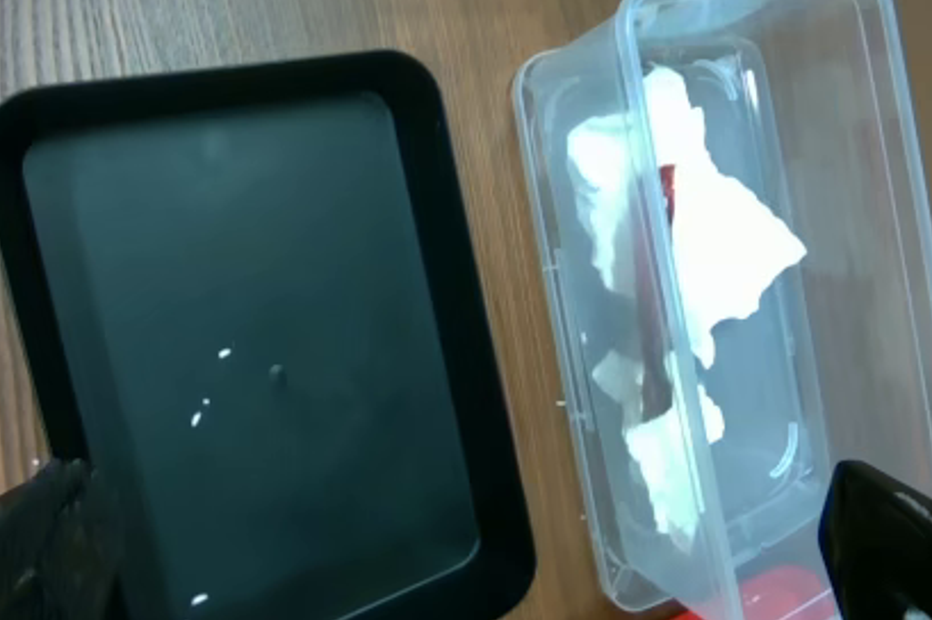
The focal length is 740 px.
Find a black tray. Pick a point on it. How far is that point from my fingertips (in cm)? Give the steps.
Where the fingertips would meet: pixel (463, 500), depth ≈ 9.5 cm
Black tray: pixel (229, 210), depth ≈ 33.9 cm
Forward = object depth − fingertip depth = 33.9 − 9.5 = 24.4 cm
Right of the fingertips ≈ -11.0 cm
Down from the fingertips ≈ -4.7 cm
Straight-line distance = √(forward² + right² + down²) = √(24.4² + (-11.0)² + (-4.7)²) = 27.2 cm
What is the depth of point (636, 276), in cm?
36.5
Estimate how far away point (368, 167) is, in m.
0.370
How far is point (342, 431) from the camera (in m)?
0.358
